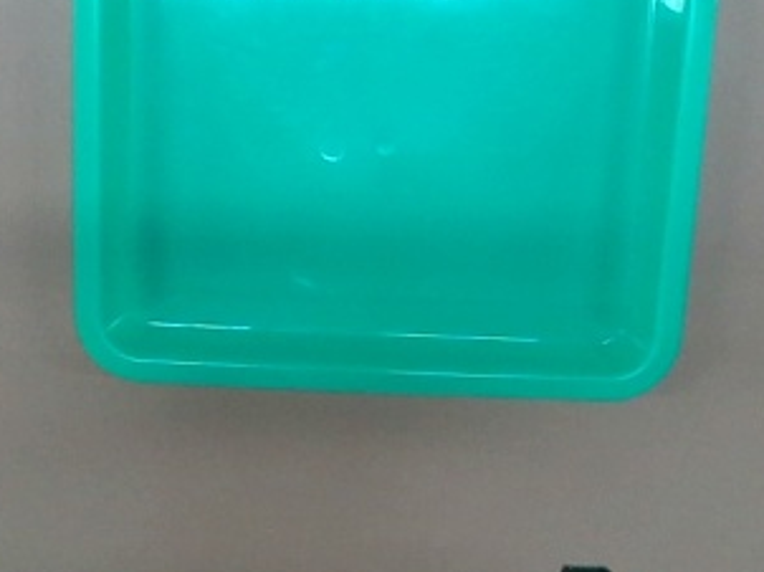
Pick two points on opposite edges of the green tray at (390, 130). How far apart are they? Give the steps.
Real size ~ 33.0 cm
Edges: (76, 130), (700, 157)
Size in pixels = sqrt((700 - 76)**2 + (157 - 130)**2) = 625 px
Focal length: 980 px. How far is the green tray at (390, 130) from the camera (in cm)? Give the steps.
Depth = focal length * real size / size in pixels = 980 * 33.0 / 625 = 51.7 cm
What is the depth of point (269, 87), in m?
0.542
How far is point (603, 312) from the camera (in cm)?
56.4
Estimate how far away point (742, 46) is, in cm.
54.0
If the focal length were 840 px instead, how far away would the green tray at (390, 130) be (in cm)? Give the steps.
Depth = focal length * real size / size in pixels = 840 * 33.0 / 625 = 44.4 cm
